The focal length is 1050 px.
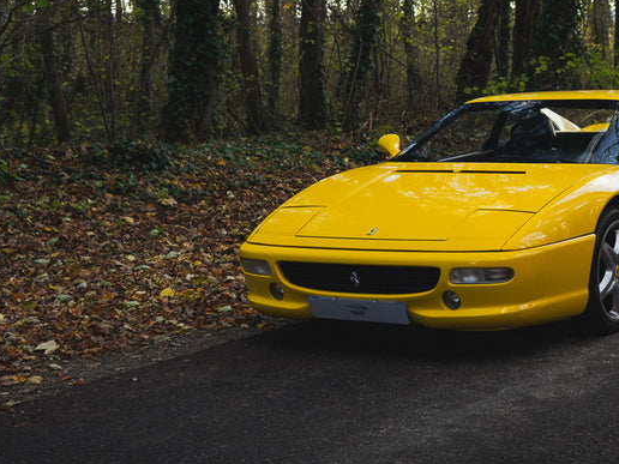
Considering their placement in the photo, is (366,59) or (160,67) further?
(160,67)

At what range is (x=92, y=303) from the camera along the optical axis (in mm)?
7436

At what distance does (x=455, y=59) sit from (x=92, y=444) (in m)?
18.0

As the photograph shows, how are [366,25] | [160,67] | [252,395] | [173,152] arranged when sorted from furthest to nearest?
[160,67] → [366,25] → [173,152] → [252,395]

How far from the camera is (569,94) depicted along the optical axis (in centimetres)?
713

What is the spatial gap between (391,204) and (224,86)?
1061 cm

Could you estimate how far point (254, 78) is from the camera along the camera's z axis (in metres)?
17.3

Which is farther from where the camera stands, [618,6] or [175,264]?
[618,6]

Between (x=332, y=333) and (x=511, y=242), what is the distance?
1.43 m

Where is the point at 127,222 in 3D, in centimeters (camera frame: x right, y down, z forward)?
(-158, -9, 997)

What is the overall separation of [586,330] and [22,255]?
15.6ft

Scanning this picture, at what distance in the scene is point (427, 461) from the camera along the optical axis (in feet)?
13.7

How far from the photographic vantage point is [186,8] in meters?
13.6

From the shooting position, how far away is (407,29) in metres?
17.9

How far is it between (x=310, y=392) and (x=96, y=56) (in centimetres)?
1199

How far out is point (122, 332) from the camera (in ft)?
22.2

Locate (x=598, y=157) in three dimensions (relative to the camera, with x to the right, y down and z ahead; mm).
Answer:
(1762, -457, 6272)

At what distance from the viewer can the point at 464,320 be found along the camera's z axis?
539 cm

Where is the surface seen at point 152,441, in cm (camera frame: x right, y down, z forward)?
(-64, 89, 473)

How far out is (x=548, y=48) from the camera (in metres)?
14.5

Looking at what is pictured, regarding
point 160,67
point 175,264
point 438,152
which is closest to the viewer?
point 438,152

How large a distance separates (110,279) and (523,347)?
3416mm

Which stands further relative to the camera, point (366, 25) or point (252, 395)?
point (366, 25)
